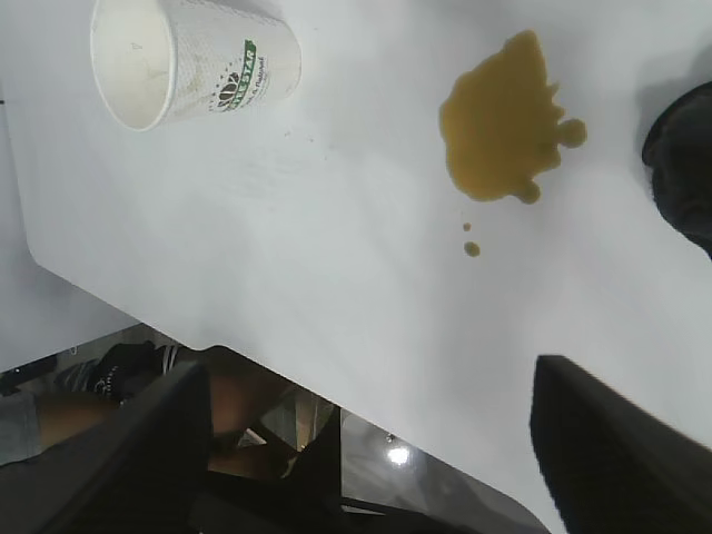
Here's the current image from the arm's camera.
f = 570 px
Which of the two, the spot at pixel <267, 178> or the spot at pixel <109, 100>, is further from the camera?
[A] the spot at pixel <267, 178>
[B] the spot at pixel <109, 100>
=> [A]
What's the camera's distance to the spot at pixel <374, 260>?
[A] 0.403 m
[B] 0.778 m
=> [A]
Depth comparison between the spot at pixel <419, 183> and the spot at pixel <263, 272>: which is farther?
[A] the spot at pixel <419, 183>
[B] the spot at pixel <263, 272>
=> [B]
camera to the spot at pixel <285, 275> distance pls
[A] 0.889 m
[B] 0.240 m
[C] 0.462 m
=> [C]
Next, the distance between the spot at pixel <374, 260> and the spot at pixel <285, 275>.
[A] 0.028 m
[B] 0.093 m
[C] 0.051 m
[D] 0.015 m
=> [B]
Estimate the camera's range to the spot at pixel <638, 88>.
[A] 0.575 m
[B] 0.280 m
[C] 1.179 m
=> [B]
